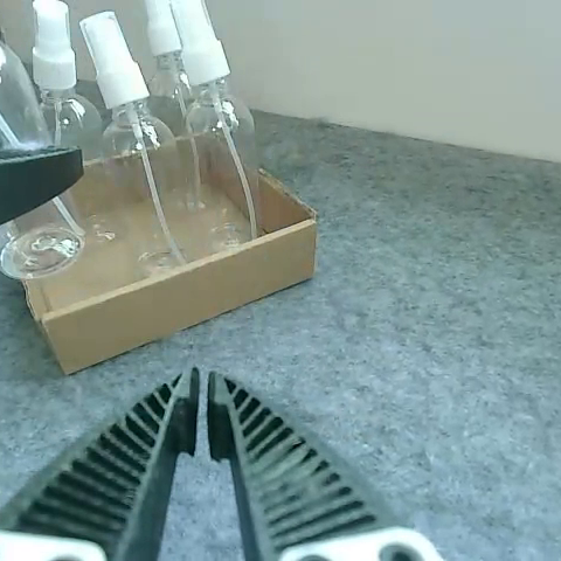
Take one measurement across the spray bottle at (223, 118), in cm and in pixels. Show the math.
Physical size ≈ 3.5 cm
Edges: (187, 127), (250, 113)
Apparent size = √((250 − 187)² + (127 − 113)²) = 65 px
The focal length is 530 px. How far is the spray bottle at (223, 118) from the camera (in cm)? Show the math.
Depth = focal length × physical size ÷ apparent size = 530 × 3.5 ÷ 65 = 28.5 cm
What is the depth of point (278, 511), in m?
0.084
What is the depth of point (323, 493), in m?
0.088
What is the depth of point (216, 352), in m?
0.274
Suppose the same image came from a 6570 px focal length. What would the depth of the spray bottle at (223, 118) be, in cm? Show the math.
Depth = focal length × physical size ÷ apparent size = 6570 × 3.5 ÷ 65 = 353.8 cm
